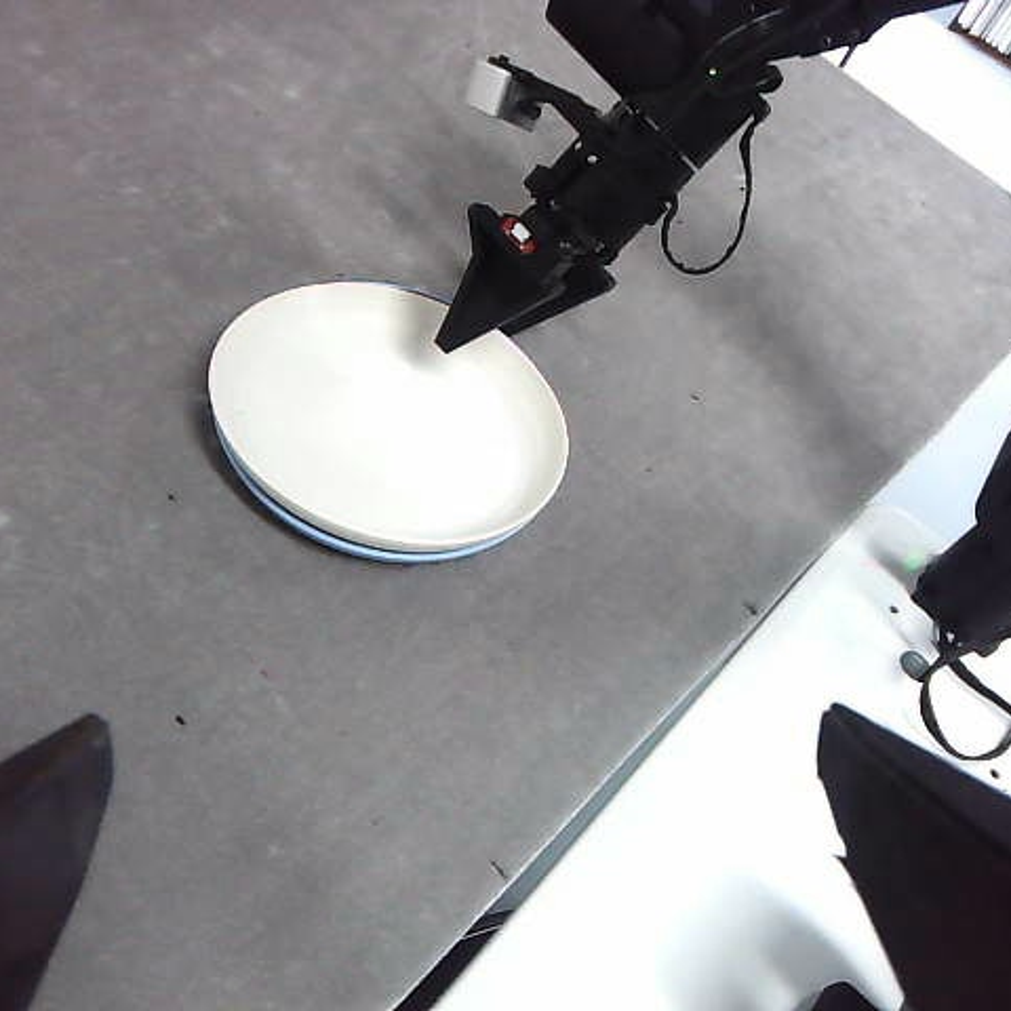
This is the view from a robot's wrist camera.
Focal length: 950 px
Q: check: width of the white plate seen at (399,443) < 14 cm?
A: no
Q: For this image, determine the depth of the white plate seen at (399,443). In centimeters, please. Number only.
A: 54.4
